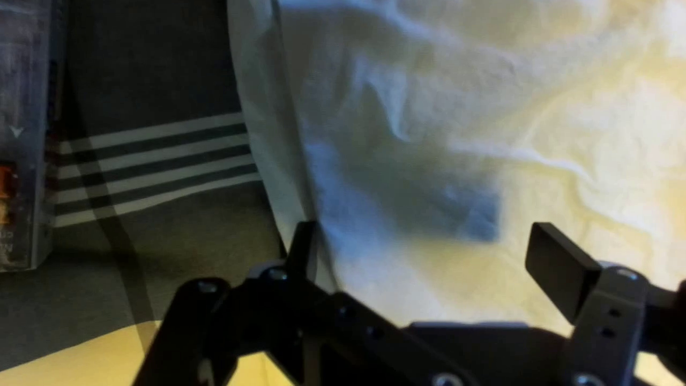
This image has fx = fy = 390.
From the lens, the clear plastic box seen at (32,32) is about 15 centimetres away.
